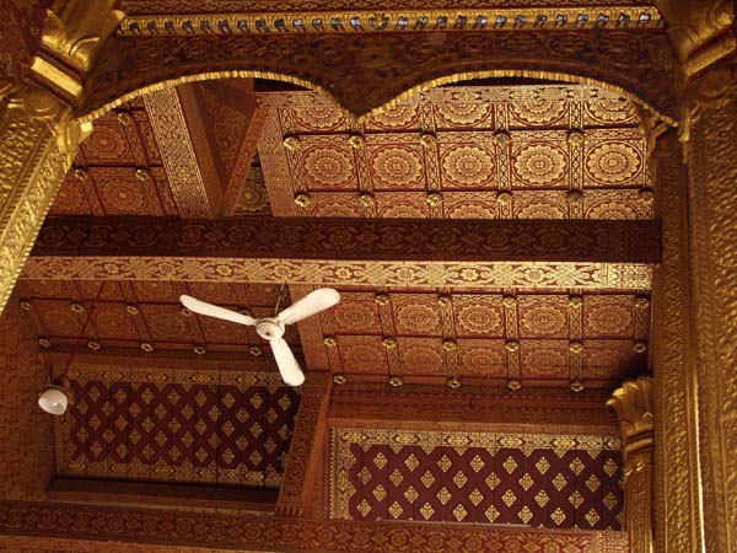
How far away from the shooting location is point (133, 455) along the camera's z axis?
9977mm

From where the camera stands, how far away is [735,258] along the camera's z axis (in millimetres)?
3961

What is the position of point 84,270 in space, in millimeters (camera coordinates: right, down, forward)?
(-1940, -38, 7414)

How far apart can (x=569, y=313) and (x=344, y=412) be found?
2205mm

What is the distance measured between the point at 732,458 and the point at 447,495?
602cm

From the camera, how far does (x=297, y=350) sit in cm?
969

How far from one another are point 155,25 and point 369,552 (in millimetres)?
4633

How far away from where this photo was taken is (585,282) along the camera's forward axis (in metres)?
6.93

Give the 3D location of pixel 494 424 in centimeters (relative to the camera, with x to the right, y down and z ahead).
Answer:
(108, 127, 934)

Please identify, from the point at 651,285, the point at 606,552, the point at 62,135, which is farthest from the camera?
the point at 606,552

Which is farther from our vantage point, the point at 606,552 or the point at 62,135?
the point at 606,552

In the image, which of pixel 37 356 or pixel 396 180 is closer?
pixel 396 180

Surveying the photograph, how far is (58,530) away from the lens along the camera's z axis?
28.0ft

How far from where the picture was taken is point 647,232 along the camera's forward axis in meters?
6.72

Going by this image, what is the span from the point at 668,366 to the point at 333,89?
195 cm

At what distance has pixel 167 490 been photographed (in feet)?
32.1

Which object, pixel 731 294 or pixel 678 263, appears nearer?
pixel 731 294

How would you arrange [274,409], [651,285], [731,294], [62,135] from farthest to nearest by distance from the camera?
[274,409] → [651,285] → [62,135] → [731,294]

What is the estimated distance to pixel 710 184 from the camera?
423 cm

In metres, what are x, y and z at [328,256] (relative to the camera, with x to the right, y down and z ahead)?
(-0.26, -0.13, 7.07)

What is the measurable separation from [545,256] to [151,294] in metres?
3.85

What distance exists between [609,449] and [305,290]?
2.96 meters

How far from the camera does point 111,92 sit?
5.04 metres
